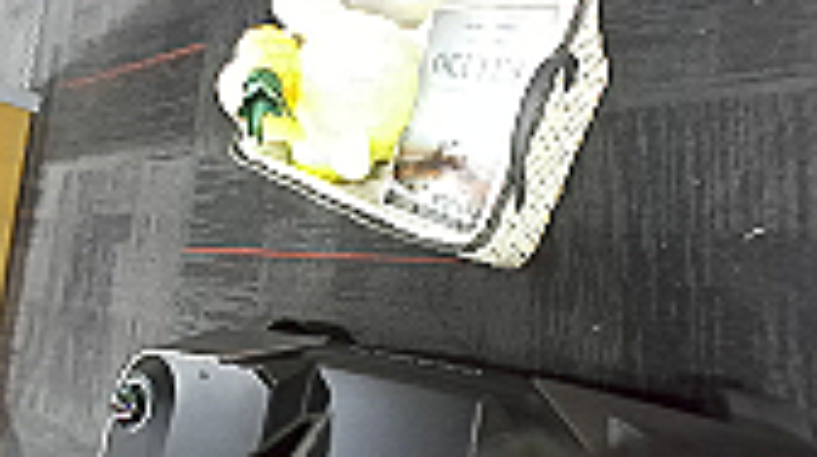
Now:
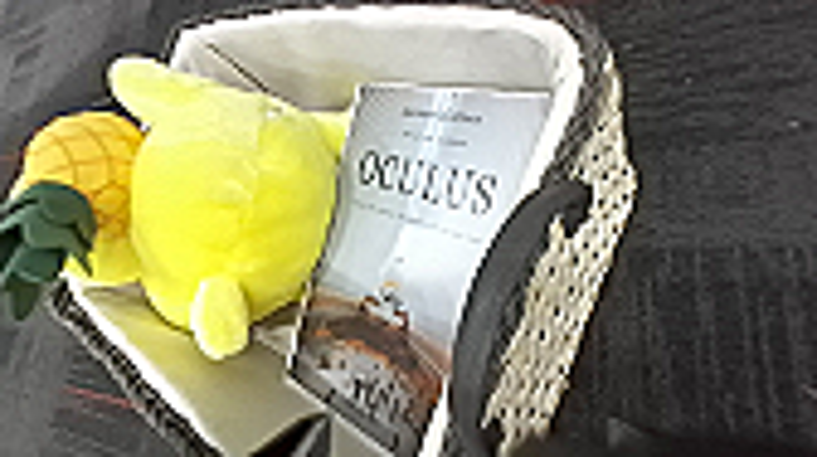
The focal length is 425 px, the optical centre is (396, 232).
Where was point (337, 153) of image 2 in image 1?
[417, 55]
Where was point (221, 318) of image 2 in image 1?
[356, 154]
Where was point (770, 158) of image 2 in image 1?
[686, 52]
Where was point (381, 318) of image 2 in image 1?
[451, 155]
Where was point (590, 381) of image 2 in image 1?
[574, 192]
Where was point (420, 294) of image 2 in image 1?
[476, 136]
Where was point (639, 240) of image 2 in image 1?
[608, 108]
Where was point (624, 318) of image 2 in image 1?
[596, 153]
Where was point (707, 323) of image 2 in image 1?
[642, 151]
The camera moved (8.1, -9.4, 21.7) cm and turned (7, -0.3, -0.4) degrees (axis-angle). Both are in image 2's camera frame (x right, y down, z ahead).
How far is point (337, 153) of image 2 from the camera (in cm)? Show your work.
Same point in image 1: (417, 55)
Lens distortion: small
With the camera's turn undone = (417, 55) rotated by (-7, 0.3, 0.4) degrees = (419, 113)
Disparity in x = 419 - 337 = 82 px
Pixels from centre = 419 - 396 = 23 px
Depth = (focal length · move right - pixels from centre · move ahead) / disparity = (425 · 8.1 - 23 · 21.7) / 82 = (3442.5 - 499.1) / 82 = 2943.4 / 82 = 35.9 cm
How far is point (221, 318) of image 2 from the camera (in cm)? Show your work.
Same point in image 1: (356, 154)
Lens distortion: small
With the camera's turn undone = (356, 154) rotated by (-7, 0.3, 0.4) degrees = (359, 207)
Disparity in x = 359 - 221 = 138 px
Pixels from centre = 359 - 396 = -37 px
Depth = (focal length · move right - pixels from centre · move ahead) / disparity = (425 · 8.1 - (-37) · 21.7) / 138 = (3442.5 - (-802.9)) / 138 = 4245.4 / 138 = 30.8 cm
